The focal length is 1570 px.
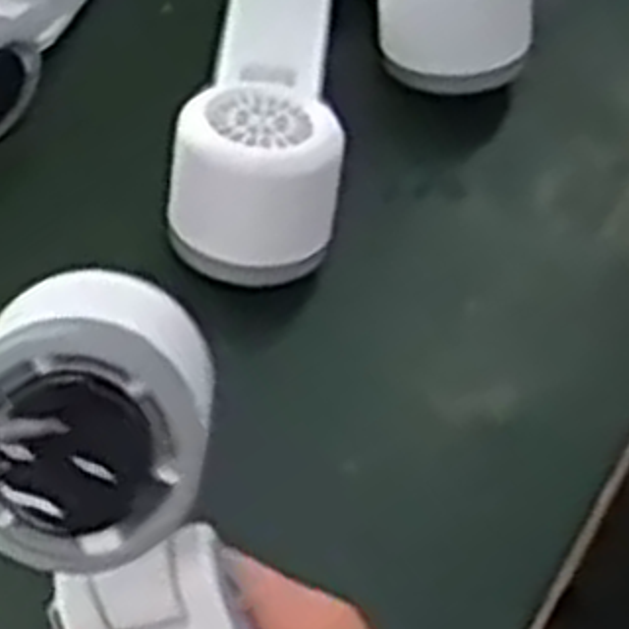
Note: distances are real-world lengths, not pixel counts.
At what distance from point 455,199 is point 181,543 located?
263mm

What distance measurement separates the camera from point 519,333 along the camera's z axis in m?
0.571

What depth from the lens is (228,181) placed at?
0.532 m

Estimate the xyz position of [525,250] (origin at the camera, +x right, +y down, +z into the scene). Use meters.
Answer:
(0.077, -0.024, 0.590)

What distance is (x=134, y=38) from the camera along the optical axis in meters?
0.635

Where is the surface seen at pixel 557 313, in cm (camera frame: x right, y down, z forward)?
(8.6, -0.1, 57.6)

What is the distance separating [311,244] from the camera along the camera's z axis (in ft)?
1.816

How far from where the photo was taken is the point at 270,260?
0.548 m

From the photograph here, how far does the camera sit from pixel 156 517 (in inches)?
14.04

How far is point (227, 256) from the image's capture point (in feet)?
1.795

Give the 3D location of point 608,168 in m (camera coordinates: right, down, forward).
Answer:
(0.113, -0.057, 0.619)

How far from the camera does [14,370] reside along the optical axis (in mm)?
349

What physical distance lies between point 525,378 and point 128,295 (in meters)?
0.221

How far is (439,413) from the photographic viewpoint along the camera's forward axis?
57.5cm

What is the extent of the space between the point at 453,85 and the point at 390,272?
91mm
